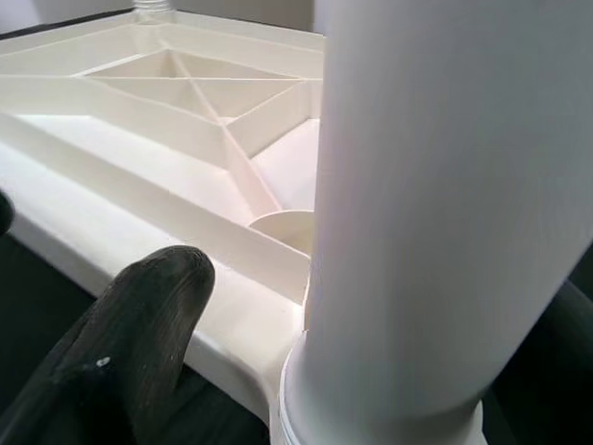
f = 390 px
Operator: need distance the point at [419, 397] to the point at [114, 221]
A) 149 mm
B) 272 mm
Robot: A
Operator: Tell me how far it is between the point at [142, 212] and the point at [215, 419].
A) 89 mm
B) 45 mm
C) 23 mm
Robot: A
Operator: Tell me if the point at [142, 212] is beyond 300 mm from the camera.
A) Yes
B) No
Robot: B
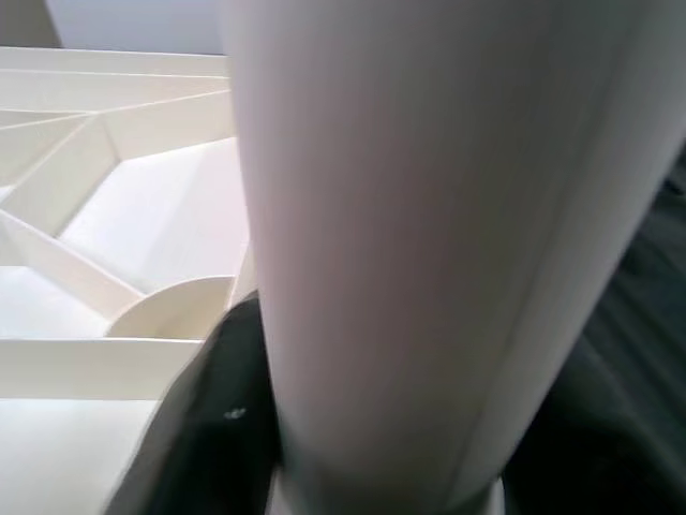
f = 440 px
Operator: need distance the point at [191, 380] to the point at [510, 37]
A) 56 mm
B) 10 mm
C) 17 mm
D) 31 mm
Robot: A
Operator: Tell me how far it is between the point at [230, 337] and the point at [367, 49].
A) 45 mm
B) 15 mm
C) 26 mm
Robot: A
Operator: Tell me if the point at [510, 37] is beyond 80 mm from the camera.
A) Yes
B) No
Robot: B
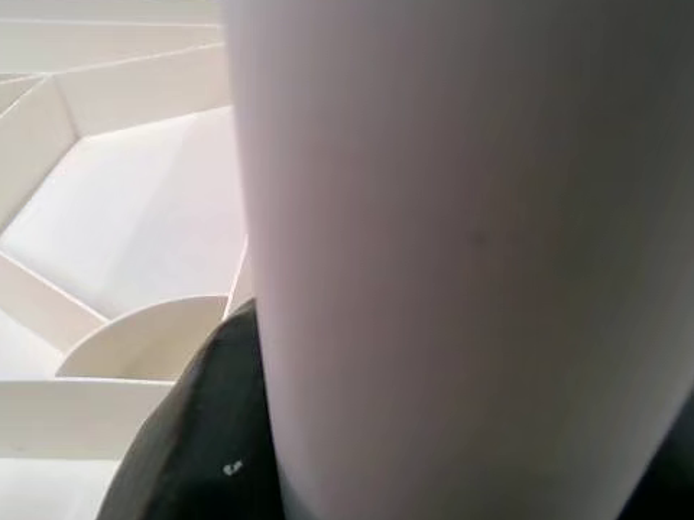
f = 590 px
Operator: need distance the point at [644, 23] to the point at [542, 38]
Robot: 7 mm
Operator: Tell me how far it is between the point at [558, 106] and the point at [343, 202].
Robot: 19 mm
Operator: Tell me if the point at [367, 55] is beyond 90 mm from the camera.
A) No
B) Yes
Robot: A
